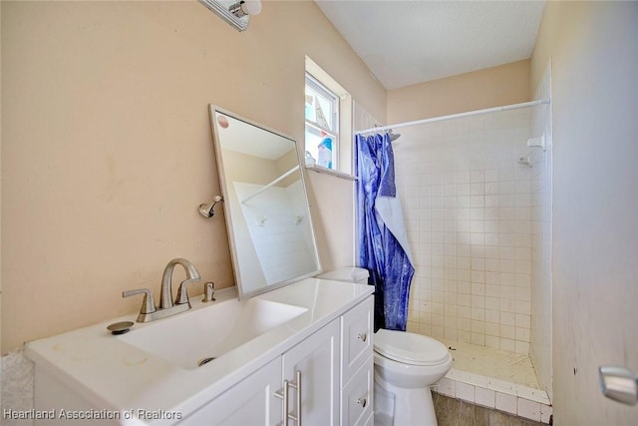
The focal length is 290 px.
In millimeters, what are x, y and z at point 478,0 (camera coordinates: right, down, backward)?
(1000, -1327, -1783)

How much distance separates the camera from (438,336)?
2.58m

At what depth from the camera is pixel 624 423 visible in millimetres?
684

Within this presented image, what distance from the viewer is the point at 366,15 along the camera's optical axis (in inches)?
75.4

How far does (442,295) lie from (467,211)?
2.60ft

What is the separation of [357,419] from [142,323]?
897 millimetres

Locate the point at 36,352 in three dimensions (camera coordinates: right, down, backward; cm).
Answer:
(-63, 31, -64)

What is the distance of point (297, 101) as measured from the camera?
5.32ft

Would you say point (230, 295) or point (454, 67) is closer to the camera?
point (230, 295)

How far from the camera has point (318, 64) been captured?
1845 millimetres

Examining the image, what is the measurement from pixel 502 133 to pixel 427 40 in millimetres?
984

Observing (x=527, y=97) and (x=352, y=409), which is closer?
(x=352, y=409)

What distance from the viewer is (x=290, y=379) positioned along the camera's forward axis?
733 mm

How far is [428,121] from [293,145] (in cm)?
134

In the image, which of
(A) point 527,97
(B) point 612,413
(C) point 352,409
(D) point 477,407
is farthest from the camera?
(A) point 527,97

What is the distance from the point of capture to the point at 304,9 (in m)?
1.71

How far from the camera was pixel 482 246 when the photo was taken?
244 centimetres

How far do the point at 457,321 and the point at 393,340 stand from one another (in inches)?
43.4

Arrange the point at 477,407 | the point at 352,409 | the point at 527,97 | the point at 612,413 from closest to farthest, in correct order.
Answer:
the point at 612,413 → the point at 352,409 → the point at 477,407 → the point at 527,97

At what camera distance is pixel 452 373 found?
188 cm

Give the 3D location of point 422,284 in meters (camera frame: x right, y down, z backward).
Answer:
(0.96, 0.67, -2.66)

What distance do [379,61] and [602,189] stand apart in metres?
2.07

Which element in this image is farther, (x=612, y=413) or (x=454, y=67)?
(x=454, y=67)
